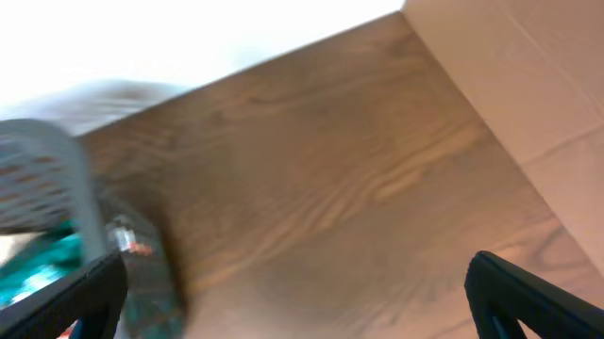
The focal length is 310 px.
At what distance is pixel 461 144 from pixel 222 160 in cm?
44.4

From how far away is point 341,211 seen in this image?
529mm

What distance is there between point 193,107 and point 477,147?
0.54m

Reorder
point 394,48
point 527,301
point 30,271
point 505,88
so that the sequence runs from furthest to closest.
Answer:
point 394,48
point 505,88
point 30,271
point 527,301

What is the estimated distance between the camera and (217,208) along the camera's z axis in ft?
1.73

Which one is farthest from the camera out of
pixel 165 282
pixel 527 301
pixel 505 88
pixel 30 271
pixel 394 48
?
pixel 394 48

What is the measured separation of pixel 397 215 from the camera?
0.53 m

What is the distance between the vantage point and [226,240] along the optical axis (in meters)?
0.51

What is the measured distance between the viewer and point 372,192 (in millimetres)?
540

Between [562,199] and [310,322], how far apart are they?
18.31 inches

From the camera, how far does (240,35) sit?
0.53 m

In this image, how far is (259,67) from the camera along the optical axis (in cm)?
62.2

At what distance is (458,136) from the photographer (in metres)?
0.58

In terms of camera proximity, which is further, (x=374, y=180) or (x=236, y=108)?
(x=236, y=108)

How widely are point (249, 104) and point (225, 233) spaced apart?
24.7 cm

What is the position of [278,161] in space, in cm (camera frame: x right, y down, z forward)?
(-3.7, -1.2, 55.7)

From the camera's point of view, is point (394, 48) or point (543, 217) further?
point (394, 48)

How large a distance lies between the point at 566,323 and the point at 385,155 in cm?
51.8

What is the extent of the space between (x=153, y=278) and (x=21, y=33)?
1.116 ft

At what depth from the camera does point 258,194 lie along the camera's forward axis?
1.760 ft

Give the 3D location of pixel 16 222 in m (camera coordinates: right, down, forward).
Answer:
(-0.352, 0.068, 0.378)

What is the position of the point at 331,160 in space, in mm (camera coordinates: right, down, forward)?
(59, -14, 559)

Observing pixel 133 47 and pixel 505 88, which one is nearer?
pixel 133 47
